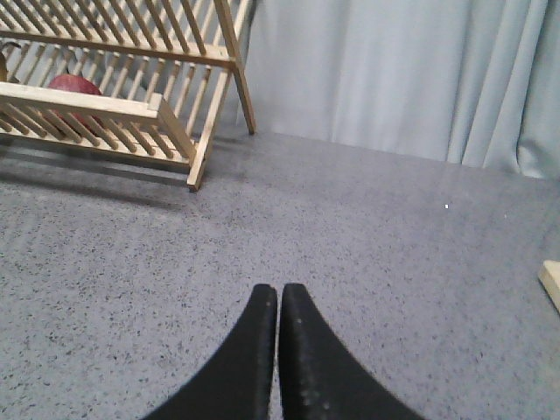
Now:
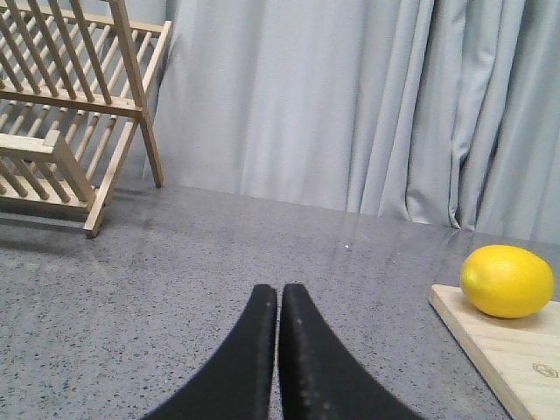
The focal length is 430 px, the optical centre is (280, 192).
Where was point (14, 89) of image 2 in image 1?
[116, 42]
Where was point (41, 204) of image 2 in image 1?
[148, 158]
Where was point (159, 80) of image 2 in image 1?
[250, 21]
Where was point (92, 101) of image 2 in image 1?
[187, 51]
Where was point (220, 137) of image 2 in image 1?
[312, 82]
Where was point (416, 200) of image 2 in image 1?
[529, 151]
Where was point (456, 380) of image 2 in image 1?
out of view
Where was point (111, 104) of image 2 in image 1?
[206, 54]
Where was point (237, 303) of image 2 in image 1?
[331, 269]
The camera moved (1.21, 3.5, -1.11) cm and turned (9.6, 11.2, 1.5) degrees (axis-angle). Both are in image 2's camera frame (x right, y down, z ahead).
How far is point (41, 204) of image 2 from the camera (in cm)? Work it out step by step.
Same point in image 1: (148, 158)
Lens distortion: small
Without the rotation = (148, 158) rotated by (-9.6, -11.2, -1.5) degrees = (48, 236)
Parallax in y = 236 − 204 = 32 px
Pixels from centre = 236 − 192 = 44 px
Depth = (focal length × move down − pixels from centre × move ahead) / parallax = (430 × 3.5 − 44 × (-1.11)) / 32 = (1505 − (-48.84)) / 32 = 1553.84 / 32 = 48.6 cm
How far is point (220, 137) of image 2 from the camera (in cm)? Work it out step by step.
Same point in image 1: (312, 82)
Lens distortion: small
Without the rotation = (312, 82) rotated by (-9.6, -11.2, -1.5) degrees = (226, 156)
Parallax in y = 156 − 137 = 19 px
Pixels from centre = 156 − 192 = -36 px
Depth = (focal length × move down − pixels from centre × move ahead) / parallax = (430 × 3.5 − (-36) × (-1.11)) / 19 = (1505 − 39.96) / 19 = 1465.04 / 19 = 77.1 cm
